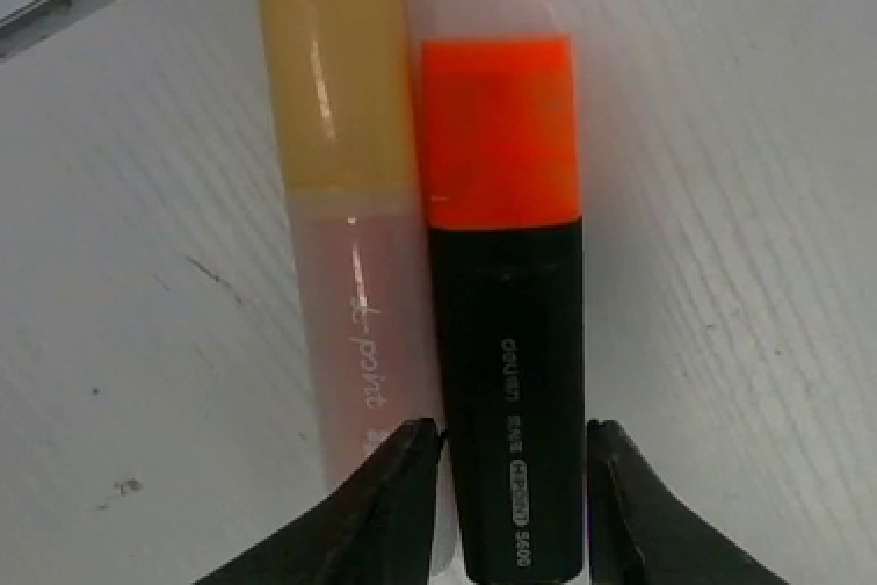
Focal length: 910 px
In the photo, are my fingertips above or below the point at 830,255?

Below.

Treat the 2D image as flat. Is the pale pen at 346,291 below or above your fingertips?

Above.

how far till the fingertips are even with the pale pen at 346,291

~2.5 cm.

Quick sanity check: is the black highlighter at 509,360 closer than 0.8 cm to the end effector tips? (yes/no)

No.

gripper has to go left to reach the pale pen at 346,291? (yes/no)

Yes.

